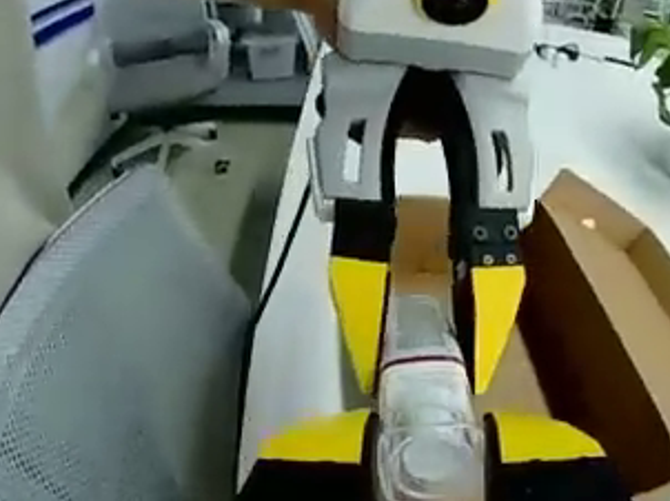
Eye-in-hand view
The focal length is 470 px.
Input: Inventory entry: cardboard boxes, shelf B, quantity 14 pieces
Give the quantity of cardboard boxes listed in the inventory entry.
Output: The inventory entry lists 14 pieces.
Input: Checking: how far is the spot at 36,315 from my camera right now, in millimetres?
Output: About 228 mm
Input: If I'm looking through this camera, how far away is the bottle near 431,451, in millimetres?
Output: About 105 mm
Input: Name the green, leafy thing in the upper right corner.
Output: A plant
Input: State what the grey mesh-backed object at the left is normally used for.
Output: Sitting on
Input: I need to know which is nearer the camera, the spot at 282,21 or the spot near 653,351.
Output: The spot near 653,351
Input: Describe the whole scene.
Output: A robot gripper with yellow-tipped fingers is positioned around a clear container above a white desk. Brown cardboard is on the desk, and a bit of green foliage shows at the upper right. Office chairs stand on the floor to the left.
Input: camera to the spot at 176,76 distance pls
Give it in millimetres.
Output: About 1801 mm
